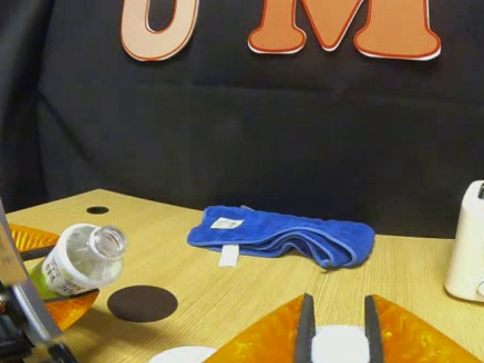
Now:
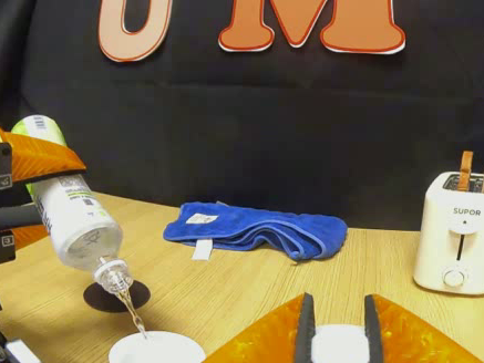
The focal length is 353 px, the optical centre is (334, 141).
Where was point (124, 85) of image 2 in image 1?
[148, 85]
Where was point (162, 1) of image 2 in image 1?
[188, 0]
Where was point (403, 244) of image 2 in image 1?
[432, 251]
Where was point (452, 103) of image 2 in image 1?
out of view
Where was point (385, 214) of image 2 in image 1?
[414, 221]
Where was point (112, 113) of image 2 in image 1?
[135, 113]
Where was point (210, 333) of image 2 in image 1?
hidden
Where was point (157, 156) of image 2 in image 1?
[181, 158]
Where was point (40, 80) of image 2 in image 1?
[60, 78]
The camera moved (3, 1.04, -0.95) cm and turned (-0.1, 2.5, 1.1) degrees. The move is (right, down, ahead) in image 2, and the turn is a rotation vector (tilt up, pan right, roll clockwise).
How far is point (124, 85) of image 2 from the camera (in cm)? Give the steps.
Same point in image 1: (148, 85)
Lens distortion: too large to triangulate
Depth ≈ 73.4 cm
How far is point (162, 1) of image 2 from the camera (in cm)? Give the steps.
Same point in image 1: (188, 0)
Lens distortion: too large to triangulate
Depth ≈ 67.8 cm
